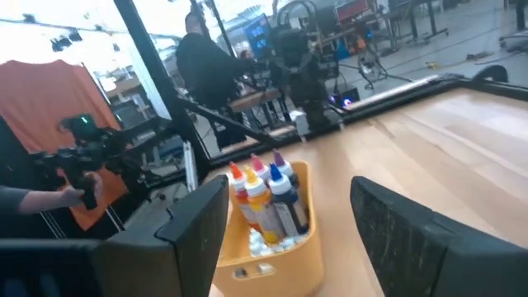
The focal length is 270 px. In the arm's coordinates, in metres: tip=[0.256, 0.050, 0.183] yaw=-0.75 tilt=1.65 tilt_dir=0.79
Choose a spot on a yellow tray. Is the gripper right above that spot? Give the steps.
Yellow tray: pixel (292, 280)
Spot straight below the gripper: below the picture
Gap right in the picture ≈ -0.040 m
Gap up in the picture ≈ 0.124 m
Picture right, in the arm's axes = (cos(yaw), sin(yaw)) = (cos(-0.75), sin(-0.75)) = (0.732, -0.682)
Picture up, in the arm's axes = (-sin(yaw), cos(yaw)) = (0.682, 0.732)
Move = gap right · picture right + gap up · picture up = -0.040 · (0.732, -0.682) + 0.124 · (0.682, 0.732) = (0.055, 0.118) m
Goal = tip + move = (0.256, 0.050) + (0.055, 0.118) = (0.311, 0.168) m
Distance to move = √(0.055² + 0.118²) = 0.130 m
Lined up (within 0.02 m)? 0.130 ≥ 0.02, so no
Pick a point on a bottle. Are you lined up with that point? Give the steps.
Bottle: pixel (286, 201)
Spot straight below the gripper: below the picture
Gap right in the picture ≈ -0.025 m
Gap up in the picture ≈ 0.219 m
Picture right, in the arm's axes = (cos(yaw), sin(yaw)) = (cos(-0.75), sin(-0.75)) = (0.732, -0.682)
Picture up, in the arm's axes = (-sin(yaw), cos(yaw)) = (0.682, 0.732)
Move = gap right · picture right + gap up · picture up = -0.025 · (0.732, -0.682) + 0.219 · (0.682, 0.732) = (0.131, 0.177) m
Goal = tip + move = (0.256, 0.050) + (0.131, 0.177) = (0.387, 0.227) m
Distance to move = √(0.131² + 0.177²) = 0.220 m
Lined up (within 0.02 m)? 0.220 ≥ 0.02, so no
